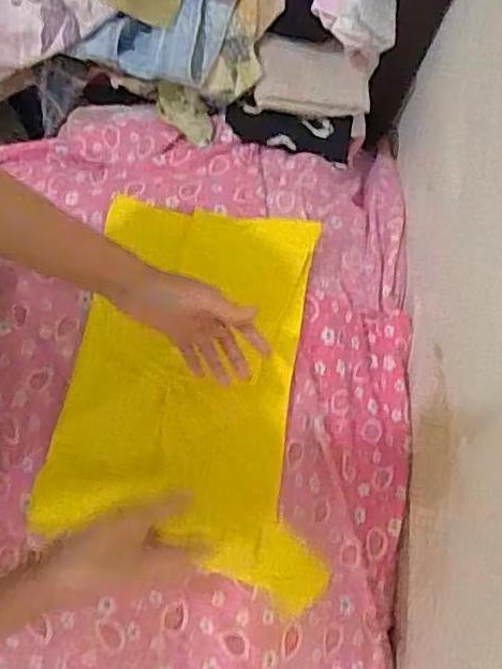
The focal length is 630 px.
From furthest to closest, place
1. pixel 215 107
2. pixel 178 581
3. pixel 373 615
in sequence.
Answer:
pixel 215 107
pixel 373 615
pixel 178 581

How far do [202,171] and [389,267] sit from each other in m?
0.27

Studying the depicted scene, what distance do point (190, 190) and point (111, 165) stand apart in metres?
0.11

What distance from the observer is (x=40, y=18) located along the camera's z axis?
0.72 m

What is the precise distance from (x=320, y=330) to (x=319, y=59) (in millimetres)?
319

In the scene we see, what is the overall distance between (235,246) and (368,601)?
397mm

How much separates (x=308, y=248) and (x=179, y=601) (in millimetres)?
367

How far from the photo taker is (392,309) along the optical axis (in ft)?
2.50

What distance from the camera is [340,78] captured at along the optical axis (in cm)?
73.6

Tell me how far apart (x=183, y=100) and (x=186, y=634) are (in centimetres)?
59.2

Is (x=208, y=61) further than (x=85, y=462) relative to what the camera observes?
Yes

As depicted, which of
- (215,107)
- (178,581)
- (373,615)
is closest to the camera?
(178,581)

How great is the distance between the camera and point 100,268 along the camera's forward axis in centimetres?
48.7

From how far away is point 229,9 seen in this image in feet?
2.29

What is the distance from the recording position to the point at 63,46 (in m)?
0.73

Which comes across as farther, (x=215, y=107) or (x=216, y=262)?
(x=215, y=107)

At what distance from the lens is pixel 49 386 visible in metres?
0.66

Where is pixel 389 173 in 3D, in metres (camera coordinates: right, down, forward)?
(0.190, -0.223, 0.860)

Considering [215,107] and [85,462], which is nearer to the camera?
[85,462]

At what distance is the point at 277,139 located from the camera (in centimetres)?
77.8

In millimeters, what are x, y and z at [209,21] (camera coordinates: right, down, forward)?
(-47, -356, 705)

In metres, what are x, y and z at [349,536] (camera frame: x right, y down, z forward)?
(0.103, 0.211, 0.674)

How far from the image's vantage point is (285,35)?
719 millimetres
